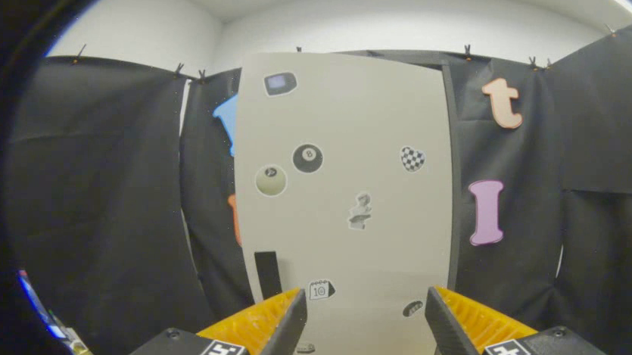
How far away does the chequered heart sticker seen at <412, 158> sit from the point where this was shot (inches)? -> Approximately 14.7 in.
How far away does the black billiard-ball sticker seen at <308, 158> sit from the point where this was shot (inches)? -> Approximately 13.8 in.
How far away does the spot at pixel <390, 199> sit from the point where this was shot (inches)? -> Approximately 14.5 in.
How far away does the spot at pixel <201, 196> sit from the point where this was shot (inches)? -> Approximately 41.8 in.
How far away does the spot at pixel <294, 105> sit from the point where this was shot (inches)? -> Approximately 13.8 in.
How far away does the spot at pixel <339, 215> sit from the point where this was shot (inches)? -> Approximately 14.0 in.
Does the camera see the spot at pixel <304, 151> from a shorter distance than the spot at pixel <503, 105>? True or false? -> True.
